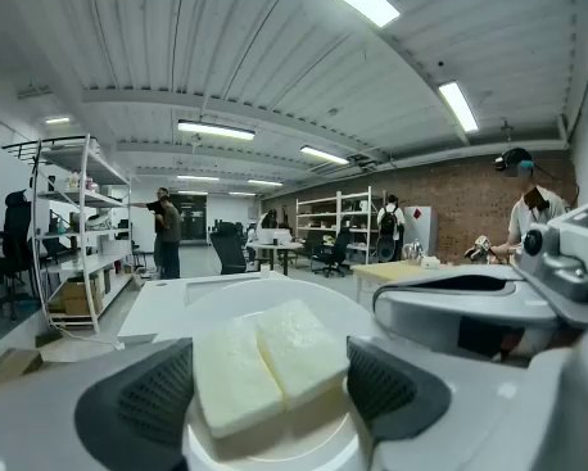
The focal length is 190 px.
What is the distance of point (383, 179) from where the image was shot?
4.047m

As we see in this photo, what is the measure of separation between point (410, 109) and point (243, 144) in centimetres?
288.6

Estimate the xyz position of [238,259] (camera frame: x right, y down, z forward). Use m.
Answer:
(-0.617, 0.269, 2.060)

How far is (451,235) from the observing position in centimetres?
288.1

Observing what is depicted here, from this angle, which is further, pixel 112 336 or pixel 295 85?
pixel 295 85

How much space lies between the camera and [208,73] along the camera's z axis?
5.170 ft

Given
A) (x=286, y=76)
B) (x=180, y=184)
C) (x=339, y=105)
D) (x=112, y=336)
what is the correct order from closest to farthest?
(x=112, y=336)
(x=286, y=76)
(x=339, y=105)
(x=180, y=184)

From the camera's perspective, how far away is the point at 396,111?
7.390ft

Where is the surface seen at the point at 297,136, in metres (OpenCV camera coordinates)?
(0.078, -1.747, 3.235)

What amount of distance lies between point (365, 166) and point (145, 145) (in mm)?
4418

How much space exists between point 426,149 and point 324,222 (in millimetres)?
2815

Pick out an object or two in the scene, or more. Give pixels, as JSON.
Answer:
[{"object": "food", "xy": [262, 372]}]

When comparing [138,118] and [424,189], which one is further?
[424,189]

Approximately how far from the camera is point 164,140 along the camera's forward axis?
2962mm

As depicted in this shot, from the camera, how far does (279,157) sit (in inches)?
170.73

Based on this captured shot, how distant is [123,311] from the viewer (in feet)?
4.969

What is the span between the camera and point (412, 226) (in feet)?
9.913

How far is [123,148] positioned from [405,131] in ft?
16.053
